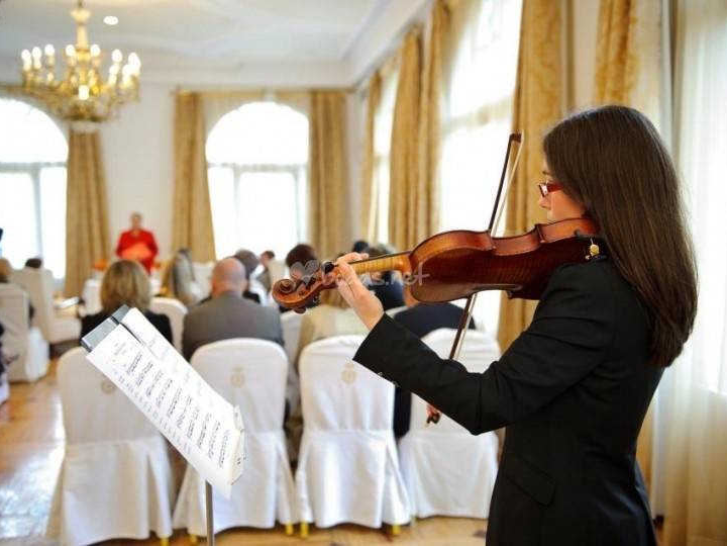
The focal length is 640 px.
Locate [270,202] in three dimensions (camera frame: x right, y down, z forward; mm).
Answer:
(-1457, -1095, 10036)

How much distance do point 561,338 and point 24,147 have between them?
10071 mm

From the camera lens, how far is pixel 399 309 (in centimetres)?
355

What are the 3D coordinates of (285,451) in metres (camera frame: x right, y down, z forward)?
(-0.36, 0.81, 2.93)

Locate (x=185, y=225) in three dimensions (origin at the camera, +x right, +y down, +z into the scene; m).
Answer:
(-2.61, -0.69, 9.42)

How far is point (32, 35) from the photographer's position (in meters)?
7.96

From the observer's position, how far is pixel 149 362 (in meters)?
1.38

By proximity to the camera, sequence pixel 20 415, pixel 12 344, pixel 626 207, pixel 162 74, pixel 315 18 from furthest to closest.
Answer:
1. pixel 162 74
2. pixel 315 18
3. pixel 12 344
4. pixel 20 415
5. pixel 626 207

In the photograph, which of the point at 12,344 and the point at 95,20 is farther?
the point at 95,20

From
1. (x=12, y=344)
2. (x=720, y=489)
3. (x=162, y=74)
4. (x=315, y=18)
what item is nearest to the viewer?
(x=720, y=489)

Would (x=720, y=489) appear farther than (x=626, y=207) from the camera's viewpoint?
Yes

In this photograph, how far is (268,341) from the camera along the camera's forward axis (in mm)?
3002

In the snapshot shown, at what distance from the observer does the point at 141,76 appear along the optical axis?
30.3 ft

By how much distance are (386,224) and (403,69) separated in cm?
193

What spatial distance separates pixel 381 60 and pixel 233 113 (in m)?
2.93

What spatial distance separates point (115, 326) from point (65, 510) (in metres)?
1.80

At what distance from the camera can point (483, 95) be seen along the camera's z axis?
5.01m

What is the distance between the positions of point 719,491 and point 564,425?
71.9 inches

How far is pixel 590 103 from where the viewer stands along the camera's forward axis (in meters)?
3.39

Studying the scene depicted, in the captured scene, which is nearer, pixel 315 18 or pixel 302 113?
pixel 315 18

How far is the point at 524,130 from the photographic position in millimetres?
3804

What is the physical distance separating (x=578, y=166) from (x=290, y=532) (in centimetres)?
238

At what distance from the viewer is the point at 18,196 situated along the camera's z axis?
30.8ft
